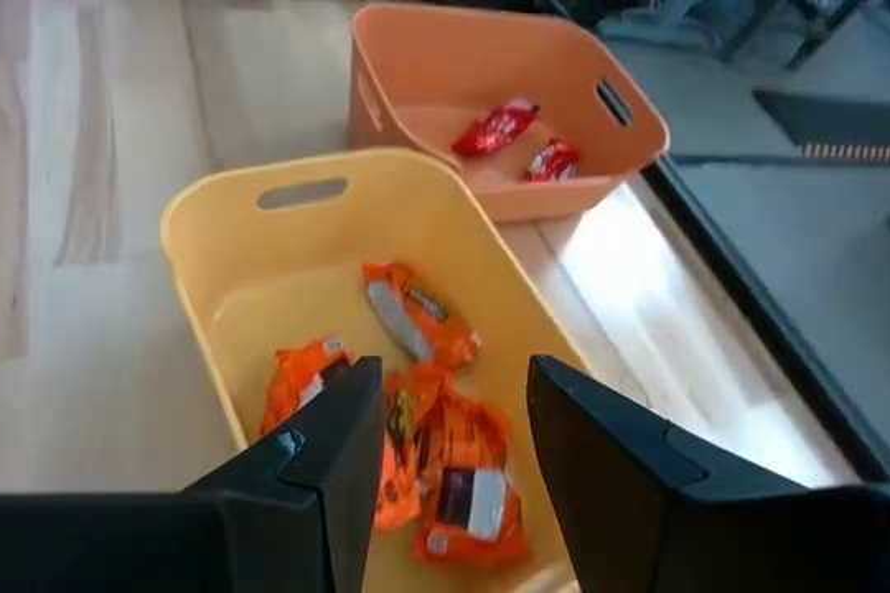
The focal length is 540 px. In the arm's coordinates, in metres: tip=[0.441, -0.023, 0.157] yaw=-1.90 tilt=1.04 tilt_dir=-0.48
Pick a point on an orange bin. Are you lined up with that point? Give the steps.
Orange bin: at (554, 68)
Where the gripper would land if lowered straight down: (350, 556)
Gap right in the picture ≈ 0.124 m
Gap up in the picture ≈ 0.354 m
Picture right, in the arm's axes = (cos(yaw), sin(yaw)) = (cos(-1.90), sin(-1.90)) = (-0.323, -0.946)
Picture up, in the arm's axes = (-sin(yaw), cos(yaw)) = (0.946, -0.323)
Move = gap right × picture right + gap up × picture up = 0.124 × (-0.323, -0.946) + 0.354 × (0.946, -0.323) = (0.295, -0.232) m
Target = tip + move = (0.441, -0.023) + (0.295, -0.232) = (0.736, -0.255) m
Distance to move = √(0.295² + (-0.232)²) = 0.375 m
Lined up (within 0.02 m)? 0.375 ≥ 0.02, so no
